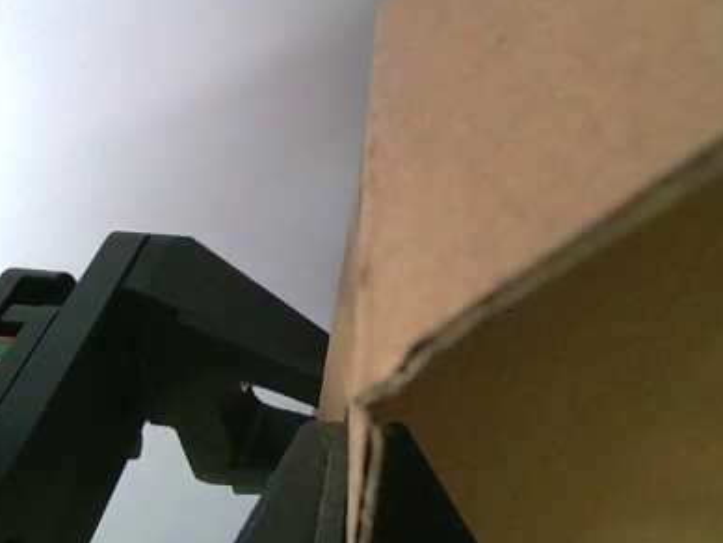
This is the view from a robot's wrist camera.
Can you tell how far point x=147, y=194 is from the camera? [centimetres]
65.0 centimeters

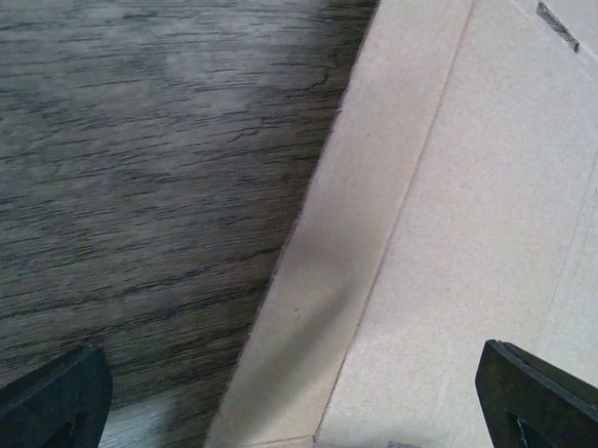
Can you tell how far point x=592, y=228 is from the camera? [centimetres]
18.4 centimeters

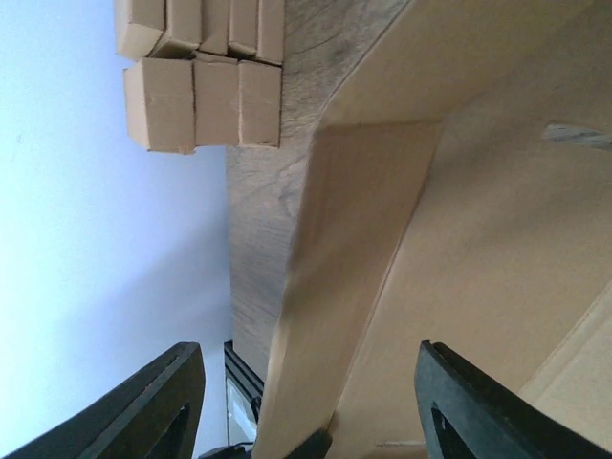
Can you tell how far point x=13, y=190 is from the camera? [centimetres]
54.6 centimeters

